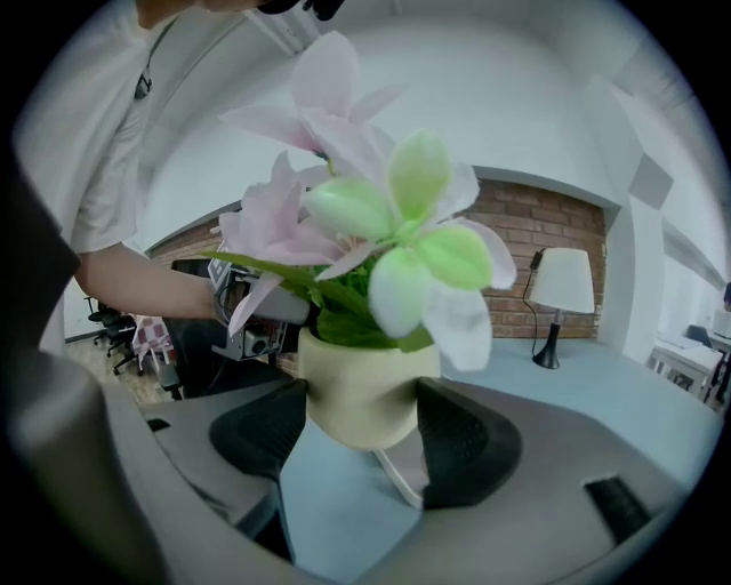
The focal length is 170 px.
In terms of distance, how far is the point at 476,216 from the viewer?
1.933 feet

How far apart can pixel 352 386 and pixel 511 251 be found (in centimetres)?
79.9

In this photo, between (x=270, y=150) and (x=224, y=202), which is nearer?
(x=270, y=150)

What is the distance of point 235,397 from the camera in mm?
49

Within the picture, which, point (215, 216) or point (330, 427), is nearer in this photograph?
point (330, 427)

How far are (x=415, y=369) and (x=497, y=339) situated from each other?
75.5 cm

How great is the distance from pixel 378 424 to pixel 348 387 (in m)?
0.028

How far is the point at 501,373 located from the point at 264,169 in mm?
1272

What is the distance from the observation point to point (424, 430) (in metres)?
0.070

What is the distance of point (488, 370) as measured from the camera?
1.315ft

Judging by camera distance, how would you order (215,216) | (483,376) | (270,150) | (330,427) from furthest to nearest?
(215,216) → (270,150) → (483,376) → (330,427)

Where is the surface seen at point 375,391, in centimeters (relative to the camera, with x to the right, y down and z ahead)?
(0.5, 4.8, 7.5)

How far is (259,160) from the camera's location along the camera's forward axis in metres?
0.701

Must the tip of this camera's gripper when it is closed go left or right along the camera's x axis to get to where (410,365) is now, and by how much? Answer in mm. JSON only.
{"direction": "right", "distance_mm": 29}

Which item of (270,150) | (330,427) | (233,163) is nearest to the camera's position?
(330,427)

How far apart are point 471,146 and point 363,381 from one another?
0.764 m

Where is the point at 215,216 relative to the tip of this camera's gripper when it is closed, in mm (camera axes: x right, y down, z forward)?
(-1040, -575, 818)

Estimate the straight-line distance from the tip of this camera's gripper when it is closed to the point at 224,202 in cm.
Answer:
125.2

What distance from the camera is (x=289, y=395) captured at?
68mm

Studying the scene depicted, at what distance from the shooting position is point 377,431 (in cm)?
7.7

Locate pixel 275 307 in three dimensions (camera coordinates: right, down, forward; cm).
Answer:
(-8.2, 1.6, 14.8)

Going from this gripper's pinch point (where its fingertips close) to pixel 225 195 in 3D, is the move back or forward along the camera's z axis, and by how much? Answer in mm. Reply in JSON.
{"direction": "forward", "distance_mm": 698}

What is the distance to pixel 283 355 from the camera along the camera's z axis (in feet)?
3.038

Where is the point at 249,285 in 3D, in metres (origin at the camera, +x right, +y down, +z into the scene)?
(-0.126, -0.006, 0.168)

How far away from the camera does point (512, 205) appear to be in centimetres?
53.5

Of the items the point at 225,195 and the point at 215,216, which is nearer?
the point at 225,195
